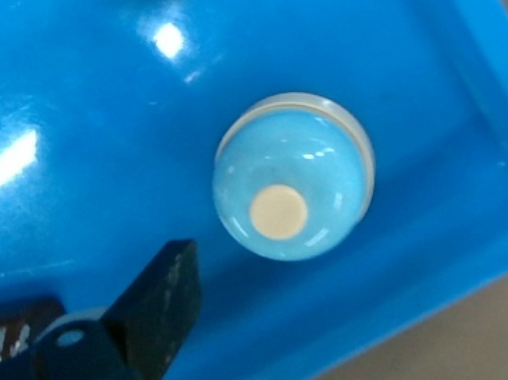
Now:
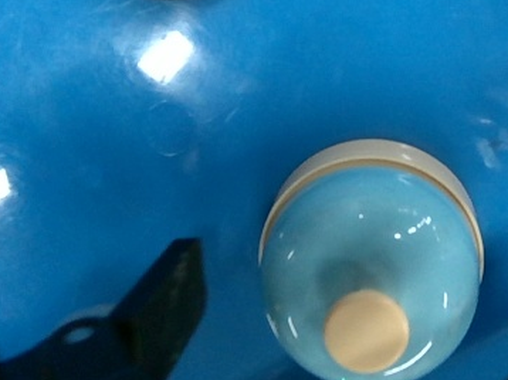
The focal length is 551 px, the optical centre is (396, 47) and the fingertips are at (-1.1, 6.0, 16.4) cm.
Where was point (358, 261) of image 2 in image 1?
[275, 167]
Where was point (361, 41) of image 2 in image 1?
[288, 22]
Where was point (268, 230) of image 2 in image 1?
[220, 152]
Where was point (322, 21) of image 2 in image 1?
[260, 7]
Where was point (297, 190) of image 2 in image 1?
[240, 125]
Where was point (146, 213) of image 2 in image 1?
[136, 146]
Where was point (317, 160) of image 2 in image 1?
[256, 106]
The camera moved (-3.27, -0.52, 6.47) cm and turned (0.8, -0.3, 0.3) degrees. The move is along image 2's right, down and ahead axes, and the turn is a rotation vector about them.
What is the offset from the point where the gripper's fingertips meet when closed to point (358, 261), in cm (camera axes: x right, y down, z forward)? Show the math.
Same point in image 1: (275, 167)
Lens distortion: small
Corrected for the turn = (275, 167) rotated by (-0.8, 0.3, -0.3) degrees = (278, 176)
Shift in y = 176 - 261 = -85 px
Pixels from centre = 176 - 47 = 129 px
Depth = (focal length × move down - pixels from centre × move ahead) / shift = (551 × (-0.52) - 129 × 6.47) / (-85) = (-286.52 - 834.63) / (-85) = -1121.15 / (-85) = 13.2 cm
Right of the camera = (x - centre x) × depth / focal length = (358 - 396) × 13.2 / 551 = -0.9 cm
Down from the camera = (y - centre y) × depth / focal length = (261 - 47) × 13.2 / 551 = 5.1 cm
Offset = (right, down, depth) - fingertips = (-0.9, 5.1, 13.2) - (-1.1, 6.0, 16.4) = (0.2, -0.9, -3.2) cm
If I closed now, would that point be between the fingertips? maybe
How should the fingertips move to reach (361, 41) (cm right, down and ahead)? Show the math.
Same point in image 1: (288, 22)
Lens distortion: small
Corrected for the turn = (288, 22) rotated by (-0.8, 0.3, -0.3) degrees = (291, 30)
Shift in x = 291 - 361 = -70 px
Pixels from centre = 291 - 396 = -105 px
Depth = (focal length × move right - pixels from centre × move ahead) / shift = (551 × (-3.27) - (-105) × 6.47) / (-70) = (-1801.77 - (-679.35)) / (-70) = -1122.42 / (-70) = 16.0 cm
Right of the camera = (x - centre x) × depth / focal length = (361 - 396) × 16.0 / 551 = -1.0 cm
Down from the camera = (y - centre y) × depth / focal length = (41 - 47) × 16.0 / 551 = -0.2 cm
Offset = (right, down, depth) - fingertips = (-1.0, -0.2, 16.0) - (-1.1, 6.0, 16.4) = (0.1, -6.2, -0.4) cm
If I closed now, would that point be between the fingertips? no
